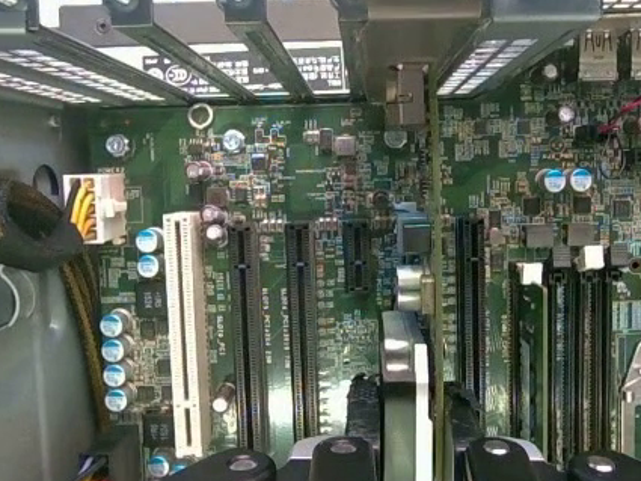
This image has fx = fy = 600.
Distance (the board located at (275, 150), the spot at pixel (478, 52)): 10 cm
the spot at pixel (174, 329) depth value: 21 cm
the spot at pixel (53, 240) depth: 18 cm
